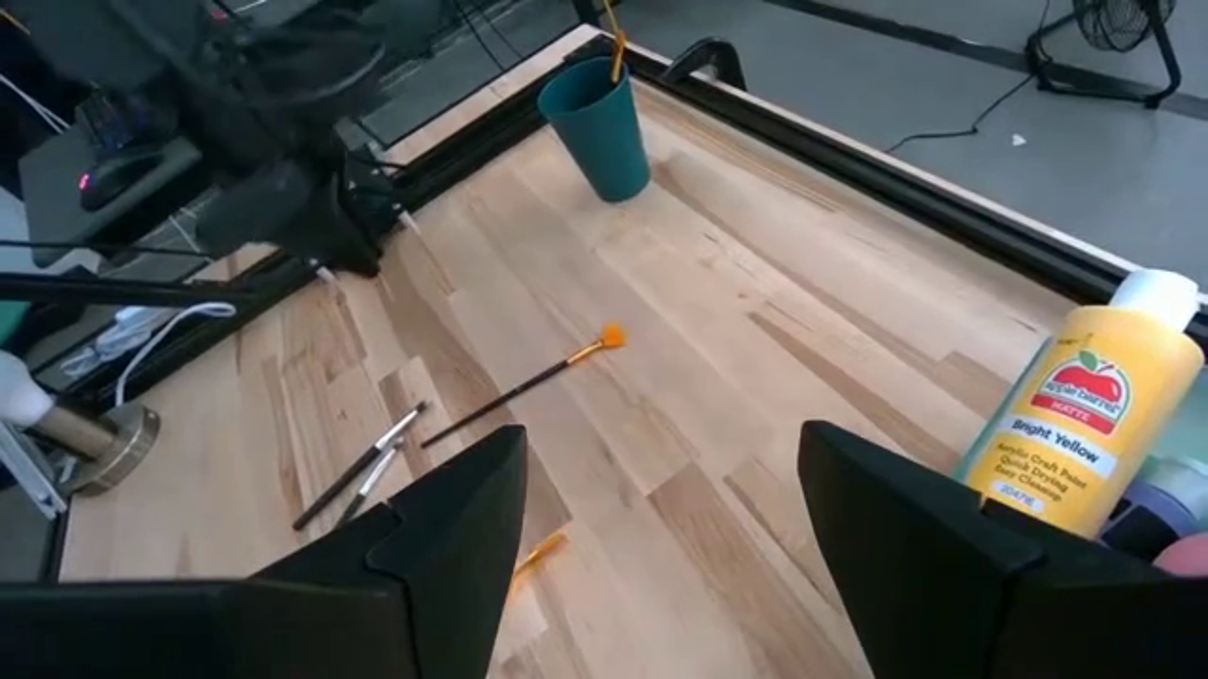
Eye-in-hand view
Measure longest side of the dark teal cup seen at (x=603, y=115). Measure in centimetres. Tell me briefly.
Maybe 12.4cm.
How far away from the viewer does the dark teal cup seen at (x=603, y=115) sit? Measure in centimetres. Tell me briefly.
50.0cm.
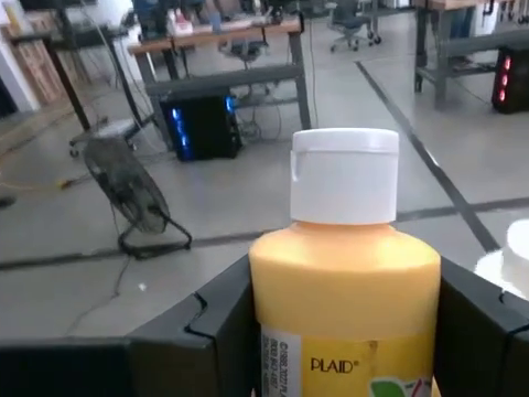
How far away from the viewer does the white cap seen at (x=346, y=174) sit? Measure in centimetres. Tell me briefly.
8.0cm.
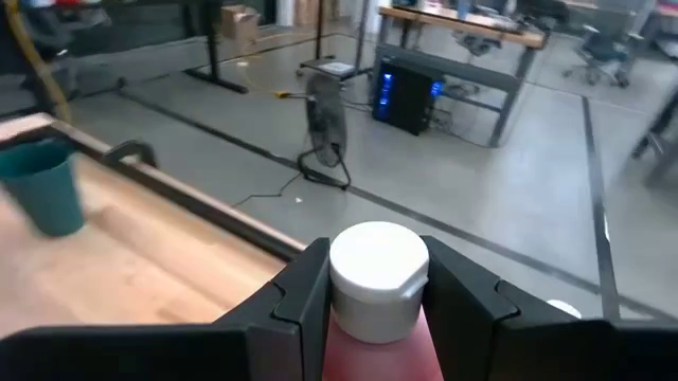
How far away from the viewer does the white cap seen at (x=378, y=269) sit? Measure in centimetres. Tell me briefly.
8.7cm.
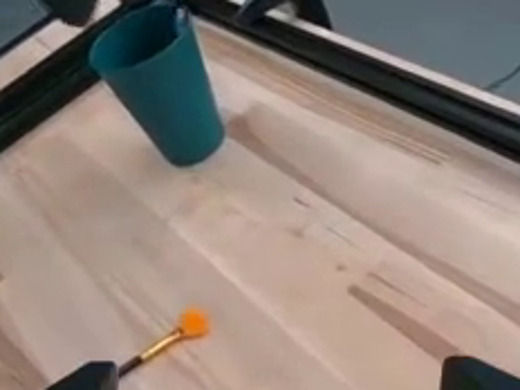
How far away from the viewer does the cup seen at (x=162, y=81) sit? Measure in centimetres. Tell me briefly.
52.1cm.
